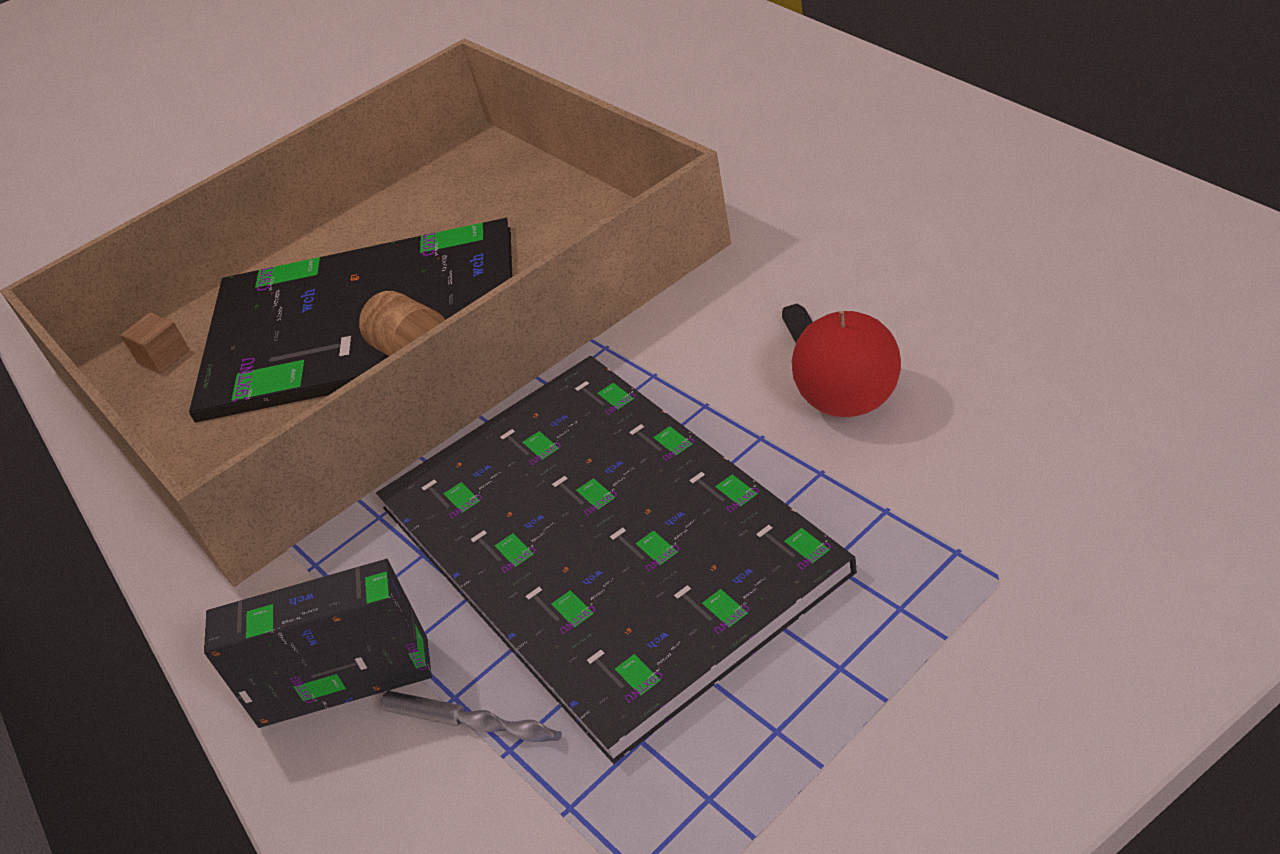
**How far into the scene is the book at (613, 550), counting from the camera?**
Roughly 659 millimetres

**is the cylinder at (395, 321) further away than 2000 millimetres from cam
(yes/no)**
No

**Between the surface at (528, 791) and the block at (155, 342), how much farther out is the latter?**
Roughly 273 millimetres

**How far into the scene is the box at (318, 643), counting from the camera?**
Roughly 601 millimetres

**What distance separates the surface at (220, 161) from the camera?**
Roughly 1079 millimetres

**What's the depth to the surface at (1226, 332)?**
Roughly 713 millimetres

